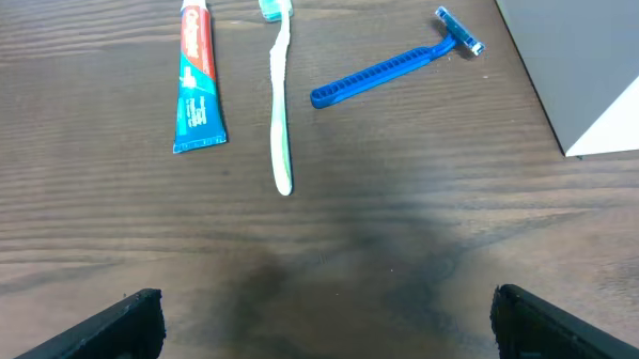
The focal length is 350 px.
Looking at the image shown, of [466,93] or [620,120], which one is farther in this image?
[466,93]

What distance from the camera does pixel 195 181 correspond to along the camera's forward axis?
8.37 inches

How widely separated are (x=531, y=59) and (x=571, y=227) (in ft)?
0.354

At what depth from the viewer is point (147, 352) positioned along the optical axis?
0.091 m

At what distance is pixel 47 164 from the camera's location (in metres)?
0.233

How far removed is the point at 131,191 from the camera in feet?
0.705

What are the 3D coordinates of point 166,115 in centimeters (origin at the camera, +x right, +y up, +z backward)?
(-10.6, 4.4, -24.1)

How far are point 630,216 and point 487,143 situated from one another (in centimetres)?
7.7

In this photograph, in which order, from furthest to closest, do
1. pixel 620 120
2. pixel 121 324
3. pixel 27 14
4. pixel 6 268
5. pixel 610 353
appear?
pixel 27 14
pixel 6 268
pixel 620 120
pixel 121 324
pixel 610 353

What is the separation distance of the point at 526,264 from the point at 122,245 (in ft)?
0.711

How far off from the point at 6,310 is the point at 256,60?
0.214 m

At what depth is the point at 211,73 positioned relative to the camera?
0.798 ft

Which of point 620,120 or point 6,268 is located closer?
point 620,120

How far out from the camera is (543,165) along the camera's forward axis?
0.191 meters

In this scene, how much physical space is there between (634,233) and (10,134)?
0.393 meters

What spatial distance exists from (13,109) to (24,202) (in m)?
0.091

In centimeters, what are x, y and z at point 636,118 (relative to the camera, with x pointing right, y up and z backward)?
(15.0, 2.9, -16.2)

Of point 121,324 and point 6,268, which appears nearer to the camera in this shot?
point 121,324

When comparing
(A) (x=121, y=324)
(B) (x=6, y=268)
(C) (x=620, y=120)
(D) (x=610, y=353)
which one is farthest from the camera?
(B) (x=6, y=268)

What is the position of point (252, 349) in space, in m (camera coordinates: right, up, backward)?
(-0.032, -0.082, -0.164)

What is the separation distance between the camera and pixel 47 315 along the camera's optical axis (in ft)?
0.603

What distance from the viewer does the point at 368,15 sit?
0.265m

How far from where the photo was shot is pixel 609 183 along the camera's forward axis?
0.596 ft
